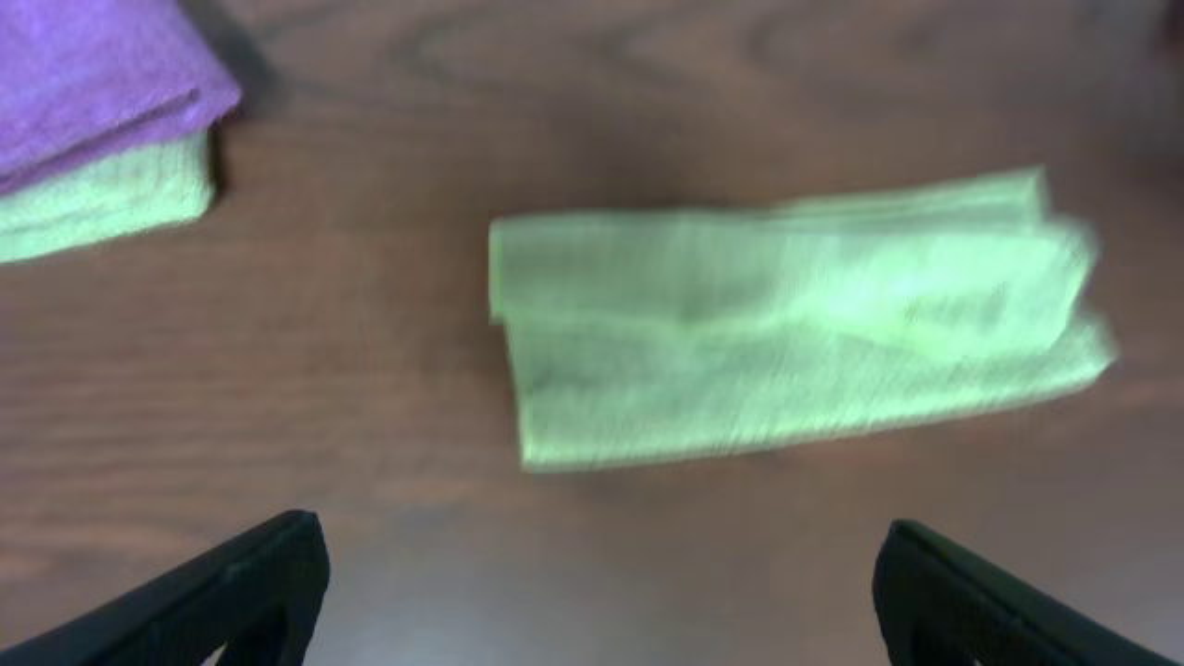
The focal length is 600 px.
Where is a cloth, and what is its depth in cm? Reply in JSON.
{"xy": [729, 332], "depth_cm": 30.2}
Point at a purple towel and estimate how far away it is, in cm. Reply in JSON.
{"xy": [117, 82], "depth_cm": 24.0}
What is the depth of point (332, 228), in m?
0.298
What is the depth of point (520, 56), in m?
0.336
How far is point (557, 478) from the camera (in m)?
0.278
